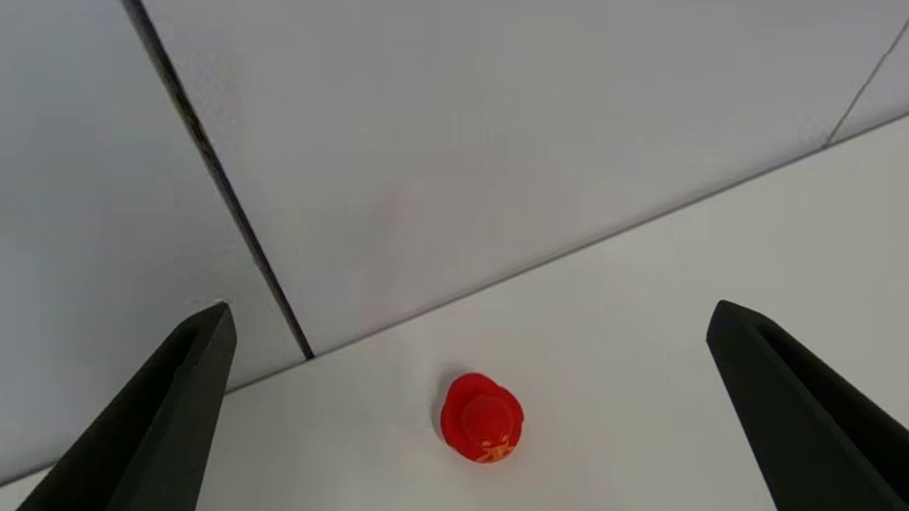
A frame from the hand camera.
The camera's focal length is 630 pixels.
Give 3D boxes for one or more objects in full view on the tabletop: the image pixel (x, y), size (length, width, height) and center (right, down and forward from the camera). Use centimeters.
- small red object: [480, 418]; [4.9, 4.2, 3.1]; [1.5, 9.5, 35.3] cm

